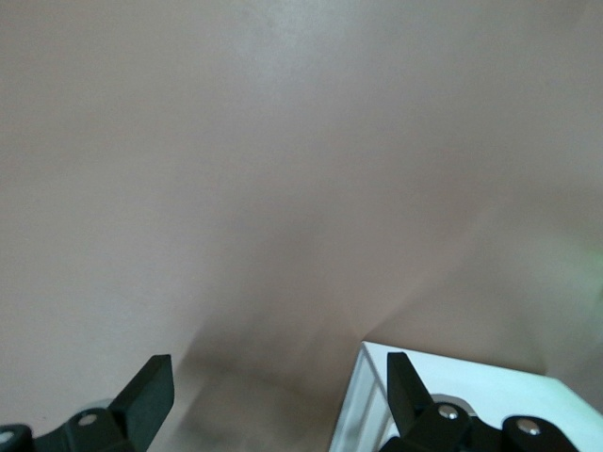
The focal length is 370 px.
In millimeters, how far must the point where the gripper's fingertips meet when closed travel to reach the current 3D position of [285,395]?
480

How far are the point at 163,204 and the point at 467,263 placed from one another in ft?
1.504

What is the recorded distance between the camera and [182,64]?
0.456 metres

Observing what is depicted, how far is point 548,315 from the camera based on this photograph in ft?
1.969

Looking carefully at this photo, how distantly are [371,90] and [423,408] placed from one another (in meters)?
0.444

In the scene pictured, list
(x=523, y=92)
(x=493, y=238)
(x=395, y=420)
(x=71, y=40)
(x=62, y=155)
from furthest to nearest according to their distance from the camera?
(x=493, y=238) → (x=523, y=92) → (x=62, y=155) → (x=71, y=40) → (x=395, y=420)

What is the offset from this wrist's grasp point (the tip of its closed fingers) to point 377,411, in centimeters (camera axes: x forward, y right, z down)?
(30.1, 10.5, 17.6)

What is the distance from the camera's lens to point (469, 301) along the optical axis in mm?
579

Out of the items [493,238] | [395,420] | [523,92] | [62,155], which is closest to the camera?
[395,420]

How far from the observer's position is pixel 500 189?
0.536 meters

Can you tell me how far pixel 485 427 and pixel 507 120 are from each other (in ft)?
1.664

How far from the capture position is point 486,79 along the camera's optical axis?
0.493 m

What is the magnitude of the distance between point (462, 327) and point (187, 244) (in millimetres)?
450

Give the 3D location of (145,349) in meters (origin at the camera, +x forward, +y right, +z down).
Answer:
(0.550, -0.240, 0.186)

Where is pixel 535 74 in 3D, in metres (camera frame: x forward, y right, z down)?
(0.497, 0.320, -0.210)

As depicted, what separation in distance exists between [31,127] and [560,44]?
2.313 feet

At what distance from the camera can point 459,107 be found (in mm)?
500

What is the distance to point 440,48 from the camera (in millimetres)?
478

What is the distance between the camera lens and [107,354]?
1.794 ft

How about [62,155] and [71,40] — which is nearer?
[71,40]

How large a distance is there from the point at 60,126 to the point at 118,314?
26.9cm

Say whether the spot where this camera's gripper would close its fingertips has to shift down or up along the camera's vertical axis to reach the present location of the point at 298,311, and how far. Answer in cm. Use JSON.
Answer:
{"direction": "down", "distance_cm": 6.8}

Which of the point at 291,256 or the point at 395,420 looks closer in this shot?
the point at 395,420

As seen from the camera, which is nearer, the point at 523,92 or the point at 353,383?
the point at 523,92

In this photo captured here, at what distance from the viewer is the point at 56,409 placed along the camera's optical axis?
0.562 m

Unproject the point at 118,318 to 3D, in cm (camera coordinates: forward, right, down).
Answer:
(53.4, -27.3, 13.5)

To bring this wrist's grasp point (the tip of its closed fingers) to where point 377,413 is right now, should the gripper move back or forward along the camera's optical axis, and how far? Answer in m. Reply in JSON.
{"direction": "forward", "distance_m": 0.299}
